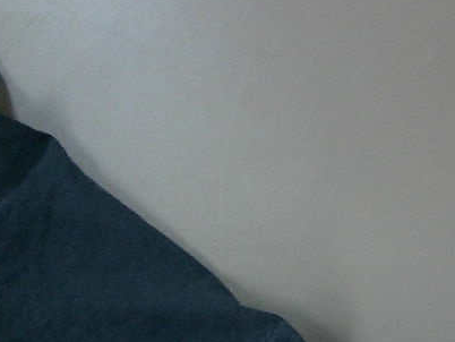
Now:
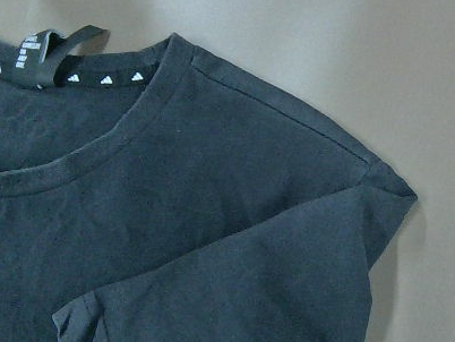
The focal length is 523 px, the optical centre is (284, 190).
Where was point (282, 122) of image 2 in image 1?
out of view
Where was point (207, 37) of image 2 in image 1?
out of view
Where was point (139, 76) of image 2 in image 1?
out of view
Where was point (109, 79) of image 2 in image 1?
out of view
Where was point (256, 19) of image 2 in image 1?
out of view
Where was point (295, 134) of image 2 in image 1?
out of view
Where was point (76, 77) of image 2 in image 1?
out of view
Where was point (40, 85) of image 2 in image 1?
out of view
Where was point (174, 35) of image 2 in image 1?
out of view
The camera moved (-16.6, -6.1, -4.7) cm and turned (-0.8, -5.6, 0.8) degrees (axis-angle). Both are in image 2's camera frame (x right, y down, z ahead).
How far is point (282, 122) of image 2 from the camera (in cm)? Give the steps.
In image 1: out of view, so can't triangulate
Estimated depth ≈ 29.9 cm
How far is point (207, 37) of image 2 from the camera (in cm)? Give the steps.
In image 1: out of view, so can't triangulate
Estimated depth ≈ 33.2 cm
